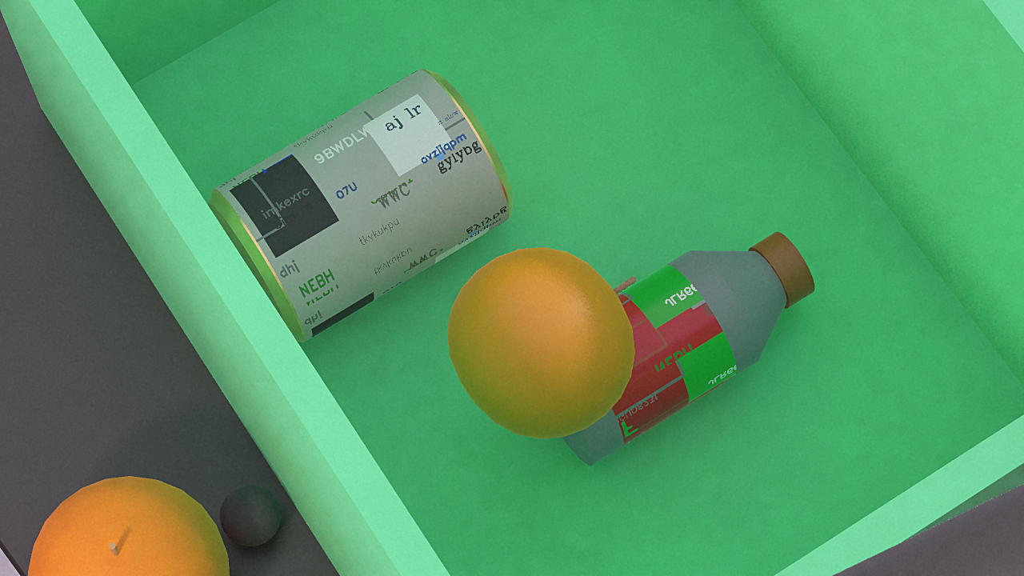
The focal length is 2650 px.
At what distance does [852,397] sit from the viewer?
112.3 cm

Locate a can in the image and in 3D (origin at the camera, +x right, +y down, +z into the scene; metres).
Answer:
(365, 202), at (-0.060, -0.035, 1.078)

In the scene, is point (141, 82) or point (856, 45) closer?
point (856, 45)

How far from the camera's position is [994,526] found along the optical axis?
1.895 feet

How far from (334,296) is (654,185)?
161 mm

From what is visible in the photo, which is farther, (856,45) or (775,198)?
(775,198)

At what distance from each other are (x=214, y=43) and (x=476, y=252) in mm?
154

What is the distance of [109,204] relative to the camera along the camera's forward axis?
112.6 cm

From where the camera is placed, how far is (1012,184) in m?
1.015

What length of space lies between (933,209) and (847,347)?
0.071 m

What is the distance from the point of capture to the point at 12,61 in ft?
3.883

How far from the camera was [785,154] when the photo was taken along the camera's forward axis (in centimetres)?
116.3

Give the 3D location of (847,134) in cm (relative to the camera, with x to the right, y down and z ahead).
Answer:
(14.6, -6.7, 115.0)

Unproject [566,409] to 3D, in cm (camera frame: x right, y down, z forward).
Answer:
(2.1, 4.6, 101.0)

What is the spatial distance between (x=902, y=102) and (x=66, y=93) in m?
0.333

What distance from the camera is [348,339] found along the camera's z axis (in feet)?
3.719

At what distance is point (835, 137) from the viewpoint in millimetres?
1165
